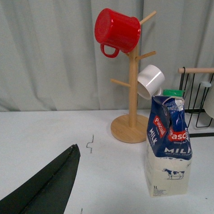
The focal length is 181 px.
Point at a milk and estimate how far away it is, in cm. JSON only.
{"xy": [169, 151], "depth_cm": 28.8}
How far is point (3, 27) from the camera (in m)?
0.43
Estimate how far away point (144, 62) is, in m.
0.50
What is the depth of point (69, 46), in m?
0.47
